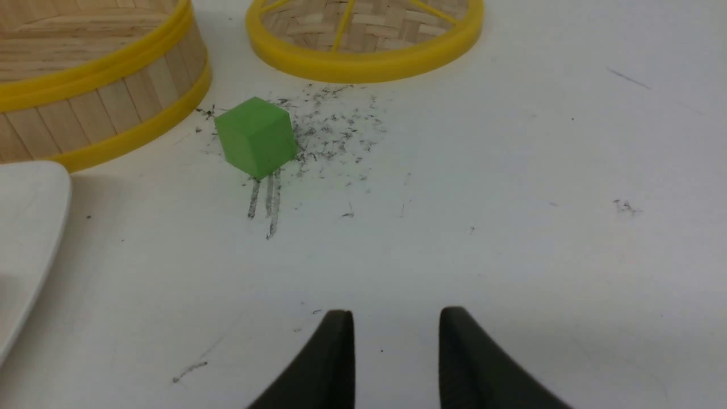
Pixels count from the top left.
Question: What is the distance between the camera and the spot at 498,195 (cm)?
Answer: 31.0 cm.

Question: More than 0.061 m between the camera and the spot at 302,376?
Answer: Yes.

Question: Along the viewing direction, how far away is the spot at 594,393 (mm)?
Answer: 217 mm.

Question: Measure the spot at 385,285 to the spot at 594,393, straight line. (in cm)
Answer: 10.6 cm.

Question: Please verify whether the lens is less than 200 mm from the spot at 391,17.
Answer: No.

